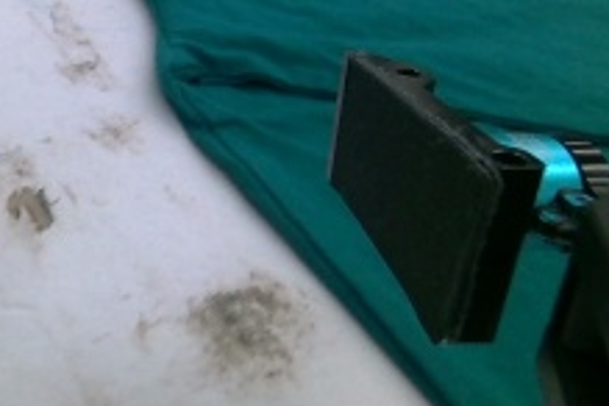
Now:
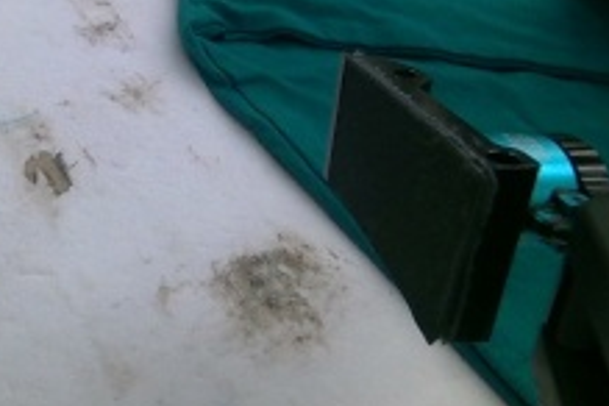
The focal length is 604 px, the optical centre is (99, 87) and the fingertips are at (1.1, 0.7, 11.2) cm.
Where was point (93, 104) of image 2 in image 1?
[74, 141]
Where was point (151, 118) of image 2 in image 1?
[130, 157]
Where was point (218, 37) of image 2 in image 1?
[194, 80]
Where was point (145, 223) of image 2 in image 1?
[125, 260]
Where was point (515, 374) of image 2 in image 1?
out of view
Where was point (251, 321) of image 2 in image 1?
[225, 356]
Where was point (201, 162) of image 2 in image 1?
[178, 201]
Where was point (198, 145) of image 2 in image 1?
[175, 185]
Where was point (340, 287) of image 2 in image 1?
[308, 325]
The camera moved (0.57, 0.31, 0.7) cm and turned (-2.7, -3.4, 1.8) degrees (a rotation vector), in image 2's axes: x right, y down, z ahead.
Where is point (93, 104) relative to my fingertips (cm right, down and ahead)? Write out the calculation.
Same point in image 1: (74, 141)
Lens distortion: small
Without the rotation = (74, 141) rotated by (2.7, 3.4, -1.8) degrees = (111, 113)
Disparity in x = 111 - 93 = 18 px
Pixels from centre = 111 - 99 = 12 px
Depth = (focal length * move right - pixels from centre * move ahead) / disparity = (604 * 0.57 - 12 * 0.7) / 18 = (344.28 - 8.4) / 18 = 335.88 / 18 = 18.7 cm
Right of the camera = (x - centre x) * depth / focal length = (93 - 99) * 18.7 / 604 = -0.2 cm
Down from the camera = (y - centre y) * depth / focal length = (104 - 87) * 18.7 / 604 = 0.5 cm
From the fingertips = (right, down, depth) - fingertips = (-0.2, 0.5, 18.7) - (1.1, 0.7, 11.2) = (-1.3, -0.2, 7.5) cm
Would the fingertips close on that exact spot? no
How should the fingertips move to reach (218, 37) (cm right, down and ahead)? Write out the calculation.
Same point in image 1: (194, 80)
Lens distortion: small, but there's too little parallax to triangulate reliably
Estimated depth ≈ 21.2 cm
Right of the camera = (x - centre x) * depth / focal length = (218 - 99) * 21.2 / 604 = 4.2 cm
Down from the camera = (y - centre y) * depth / focal length = (37 - 87) * 21.2 / 604 = -1.8 cm
From the fingertips = (right, down, depth) - fingertips = (4.2, -1.8, 21.2) - (1.1, 0.7, 11.2) = (3.1, -2.5, 10.0) cm
Would the fingertips close on that exact spot? no
